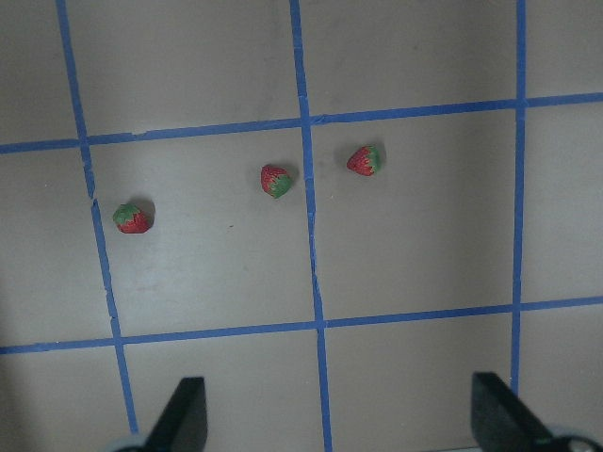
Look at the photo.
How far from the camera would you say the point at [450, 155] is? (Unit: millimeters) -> 489 mm
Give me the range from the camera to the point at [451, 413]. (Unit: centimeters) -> 55.4 cm
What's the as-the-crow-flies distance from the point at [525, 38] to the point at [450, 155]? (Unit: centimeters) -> 14.4 cm
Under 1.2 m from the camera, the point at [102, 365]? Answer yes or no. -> yes
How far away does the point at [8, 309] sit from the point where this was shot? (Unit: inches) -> 20.4 in
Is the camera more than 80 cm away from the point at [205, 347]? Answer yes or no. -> no
